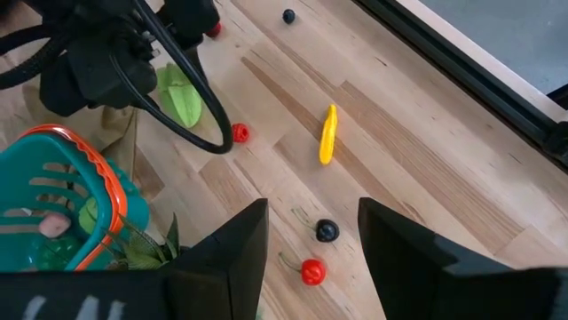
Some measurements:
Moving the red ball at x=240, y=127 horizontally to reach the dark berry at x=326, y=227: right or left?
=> right
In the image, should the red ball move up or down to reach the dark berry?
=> down
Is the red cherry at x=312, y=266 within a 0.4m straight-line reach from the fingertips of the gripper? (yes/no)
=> yes
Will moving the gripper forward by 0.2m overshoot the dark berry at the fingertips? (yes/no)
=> yes
